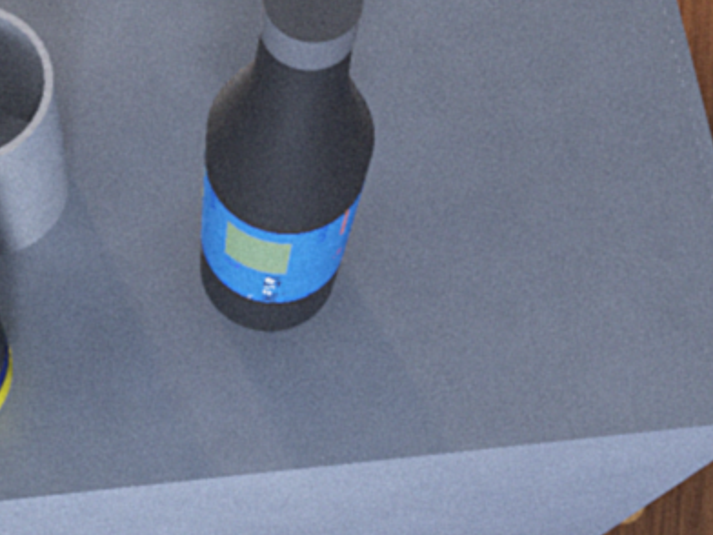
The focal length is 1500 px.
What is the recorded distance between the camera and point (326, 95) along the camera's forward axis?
47.5 cm

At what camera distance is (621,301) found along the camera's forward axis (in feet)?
2.21

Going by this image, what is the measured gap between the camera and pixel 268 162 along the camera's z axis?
50.4 cm

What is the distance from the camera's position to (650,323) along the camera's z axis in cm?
67.0

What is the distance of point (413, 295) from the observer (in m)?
0.66

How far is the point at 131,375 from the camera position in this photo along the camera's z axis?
63.5 cm

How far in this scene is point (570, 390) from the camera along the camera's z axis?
656 millimetres

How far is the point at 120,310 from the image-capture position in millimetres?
645

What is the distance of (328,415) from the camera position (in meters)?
0.64
